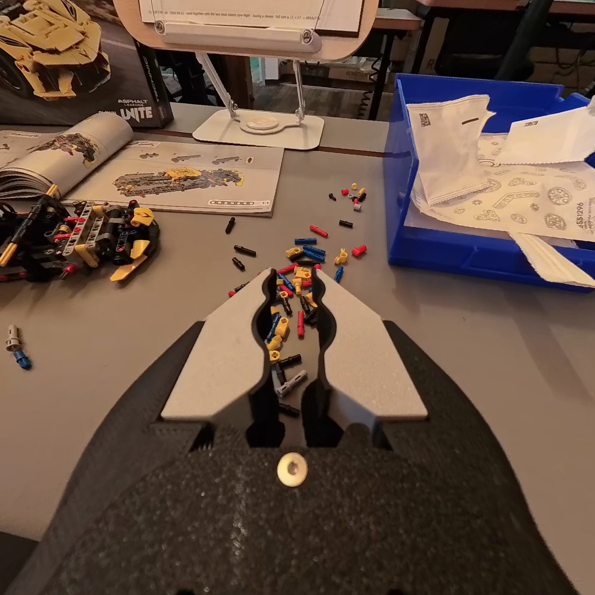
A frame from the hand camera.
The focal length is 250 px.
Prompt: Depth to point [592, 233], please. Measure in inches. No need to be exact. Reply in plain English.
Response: The depth of point [592, 233] is 8 inches.

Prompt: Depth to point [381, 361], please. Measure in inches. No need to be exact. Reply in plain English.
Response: The depth of point [381, 361] is 3 inches.

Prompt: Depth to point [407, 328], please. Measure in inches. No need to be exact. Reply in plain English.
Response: The depth of point [407, 328] is 8 inches.

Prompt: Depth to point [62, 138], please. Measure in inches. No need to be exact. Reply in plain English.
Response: The depth of point [62, 138] is 13 inches.

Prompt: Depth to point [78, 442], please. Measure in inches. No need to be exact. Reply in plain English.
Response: The depth of point [78, 442] is 6 inches.

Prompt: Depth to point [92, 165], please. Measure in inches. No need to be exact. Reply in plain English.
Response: The depth of point [92, 165] is 13 inches.

